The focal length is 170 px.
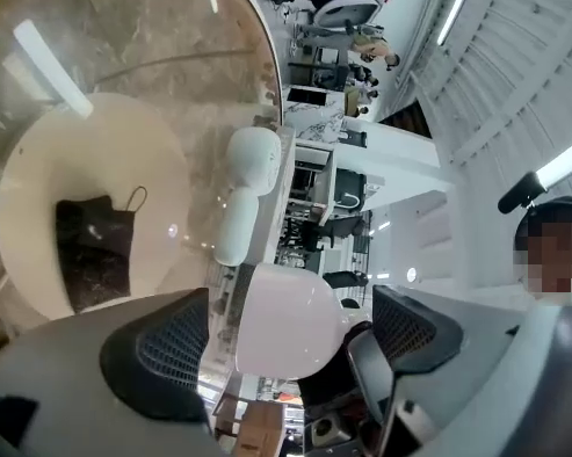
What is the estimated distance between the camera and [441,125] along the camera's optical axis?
6.741ft

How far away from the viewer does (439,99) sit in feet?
7.265

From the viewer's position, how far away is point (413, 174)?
1.888 m

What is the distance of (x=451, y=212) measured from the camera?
6.246 ft

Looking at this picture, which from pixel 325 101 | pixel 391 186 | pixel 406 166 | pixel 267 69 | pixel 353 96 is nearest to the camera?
pixel 267 69

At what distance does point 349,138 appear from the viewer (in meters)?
2.299

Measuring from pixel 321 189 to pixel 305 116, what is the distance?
0.861 meters

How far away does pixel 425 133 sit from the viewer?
2.608 meters

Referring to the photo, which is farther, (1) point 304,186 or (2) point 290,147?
(1) point 304,186

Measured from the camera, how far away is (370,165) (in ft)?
6.434

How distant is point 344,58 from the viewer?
73.17 inches

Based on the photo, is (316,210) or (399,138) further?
(399,138)

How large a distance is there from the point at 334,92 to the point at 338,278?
221.0cm

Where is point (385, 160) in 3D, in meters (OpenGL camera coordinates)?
(1.268, 0.836, -1.904)

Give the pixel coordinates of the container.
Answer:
(284,313)

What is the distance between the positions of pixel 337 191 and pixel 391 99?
4428 mm

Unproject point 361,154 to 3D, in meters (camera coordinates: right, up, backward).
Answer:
(0.940, 0.902, -1.928)

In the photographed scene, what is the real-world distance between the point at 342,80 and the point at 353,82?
30.48 inches
